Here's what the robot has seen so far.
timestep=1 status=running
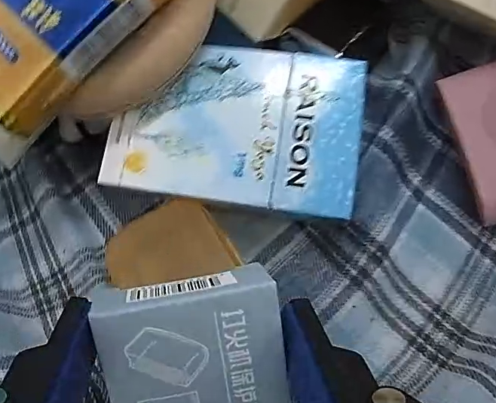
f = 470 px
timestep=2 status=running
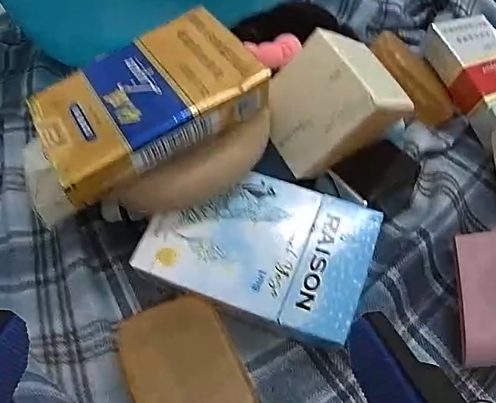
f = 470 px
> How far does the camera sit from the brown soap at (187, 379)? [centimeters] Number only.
15.2
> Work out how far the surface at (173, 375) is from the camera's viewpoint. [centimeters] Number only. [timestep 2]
15.2
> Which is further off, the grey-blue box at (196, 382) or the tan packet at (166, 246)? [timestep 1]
tan packet
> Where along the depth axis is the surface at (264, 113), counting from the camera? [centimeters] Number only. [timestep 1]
15.4
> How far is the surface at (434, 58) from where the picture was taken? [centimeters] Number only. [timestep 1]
18.3
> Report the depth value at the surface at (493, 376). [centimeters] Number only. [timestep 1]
12.6
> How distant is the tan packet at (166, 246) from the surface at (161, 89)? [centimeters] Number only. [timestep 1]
5.3
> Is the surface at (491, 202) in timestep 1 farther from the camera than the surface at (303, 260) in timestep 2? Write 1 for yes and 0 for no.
0
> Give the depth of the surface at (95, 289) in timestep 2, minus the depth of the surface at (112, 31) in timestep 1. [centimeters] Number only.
5.9
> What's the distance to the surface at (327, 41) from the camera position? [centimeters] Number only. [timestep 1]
16.8
